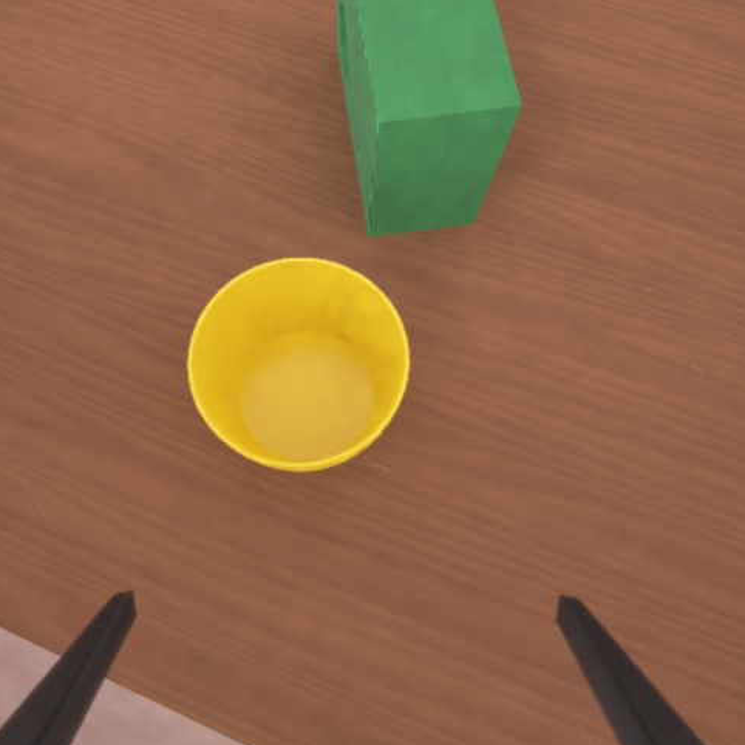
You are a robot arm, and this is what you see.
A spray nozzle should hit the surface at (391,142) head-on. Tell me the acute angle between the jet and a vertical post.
90 degrees
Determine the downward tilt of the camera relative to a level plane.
72 degrees
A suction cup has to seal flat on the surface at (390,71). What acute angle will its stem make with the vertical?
0 degrees
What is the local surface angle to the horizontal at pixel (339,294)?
83 degrees
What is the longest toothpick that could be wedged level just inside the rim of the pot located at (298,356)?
9.7cm
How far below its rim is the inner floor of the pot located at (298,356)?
6.2cm
